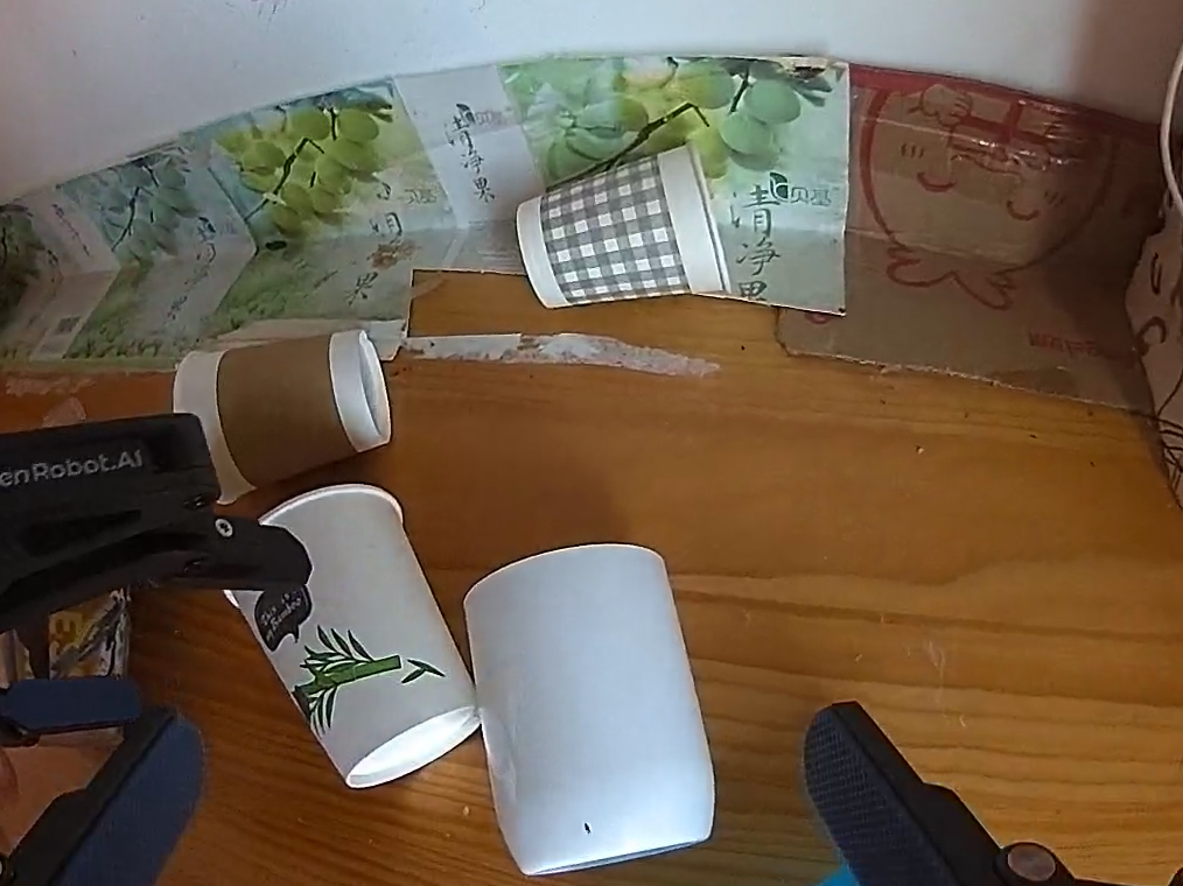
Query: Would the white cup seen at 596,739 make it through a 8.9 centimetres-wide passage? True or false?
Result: True.
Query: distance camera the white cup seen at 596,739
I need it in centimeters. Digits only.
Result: 18.0
